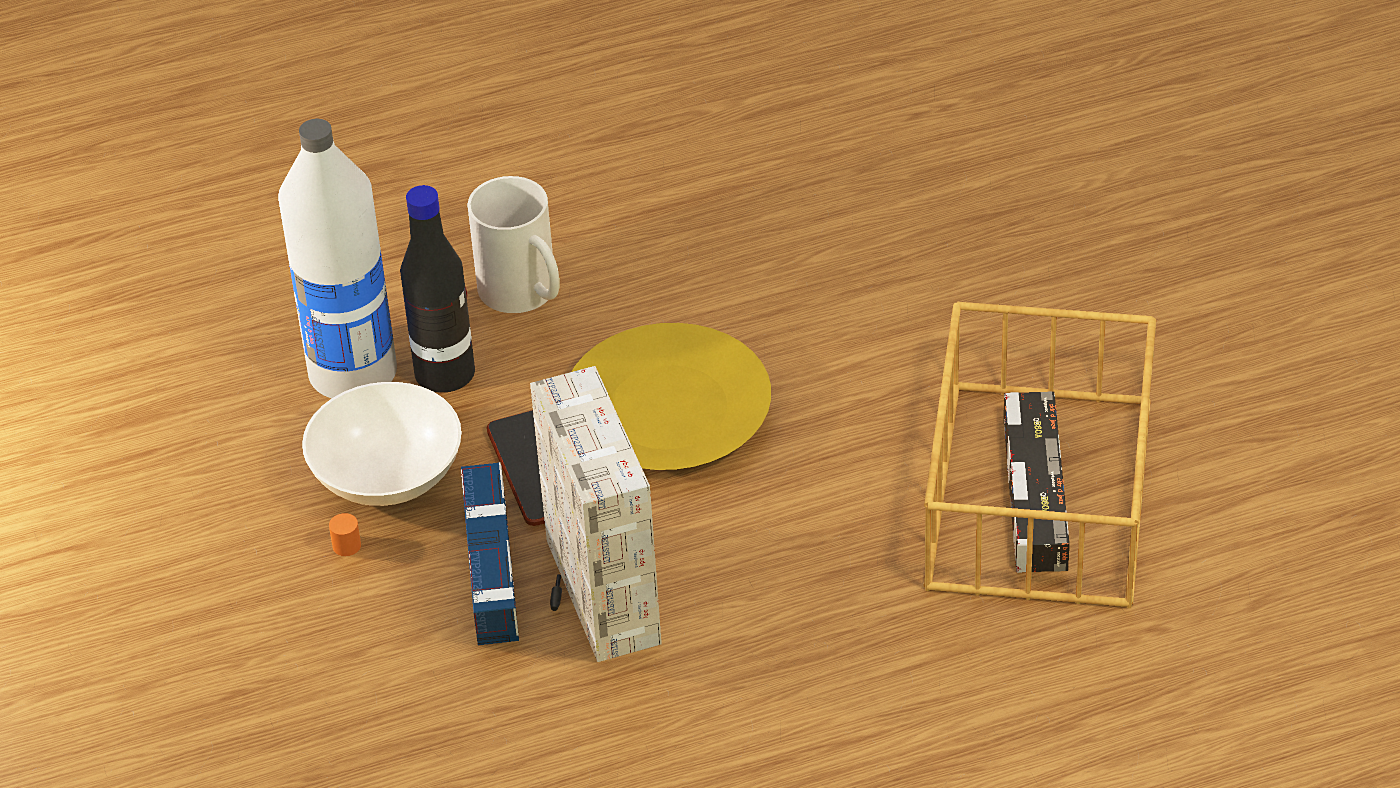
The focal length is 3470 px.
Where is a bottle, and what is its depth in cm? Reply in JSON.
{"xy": [435, 299], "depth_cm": 330.3}
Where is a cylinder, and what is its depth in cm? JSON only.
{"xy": [345, 534], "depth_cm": 322.1}
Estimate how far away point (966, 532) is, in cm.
323.1
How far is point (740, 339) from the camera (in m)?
3.427
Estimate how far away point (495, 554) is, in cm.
317.3
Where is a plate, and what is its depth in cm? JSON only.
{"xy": [682, 391], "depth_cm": 337.3}
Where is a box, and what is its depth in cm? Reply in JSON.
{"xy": [597, 513], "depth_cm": 300.3}
